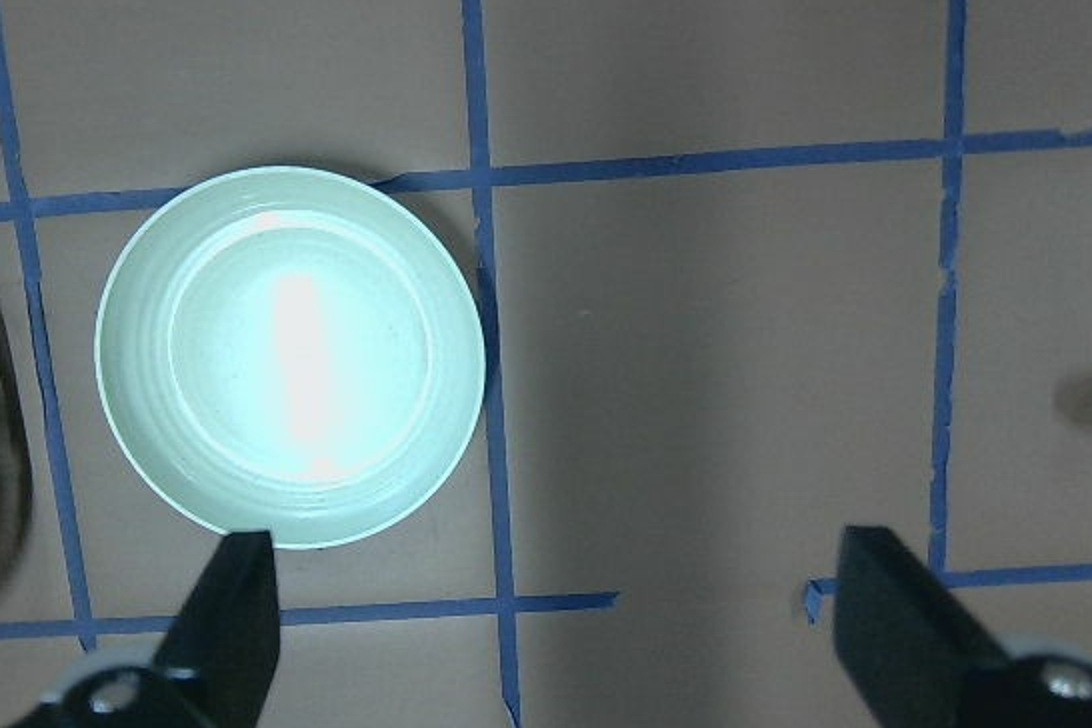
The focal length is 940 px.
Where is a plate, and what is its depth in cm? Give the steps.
Pixel: (293, 349)
Endpoints: (98, 309), (481, 402)
Apparent span = √((481 - 98)² + (402 - 309)²) = 394 px
Physical span ≈ 19.8 cm
Distance from the camera = focal length · physical span / apparent span = 940 · 19.8 / 394 = 47.2 cm
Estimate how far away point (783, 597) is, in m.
0.522
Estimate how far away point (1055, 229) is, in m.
0.479
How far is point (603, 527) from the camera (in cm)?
51.4
